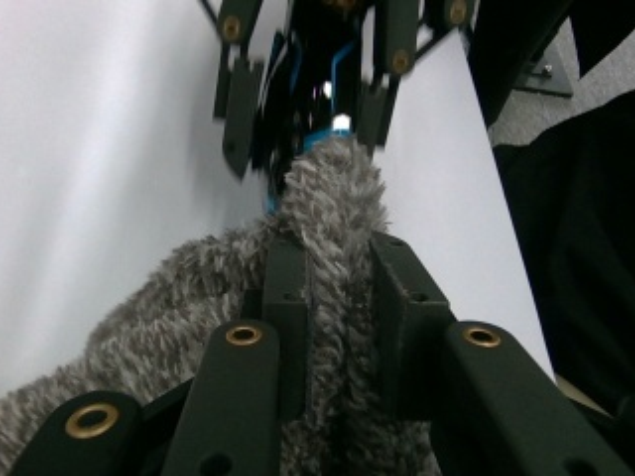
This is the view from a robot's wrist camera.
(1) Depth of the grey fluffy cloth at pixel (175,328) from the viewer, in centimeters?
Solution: 10.5 cm.
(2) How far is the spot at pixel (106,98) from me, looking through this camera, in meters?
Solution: 0.202 m.
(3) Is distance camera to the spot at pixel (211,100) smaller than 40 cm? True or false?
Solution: True.
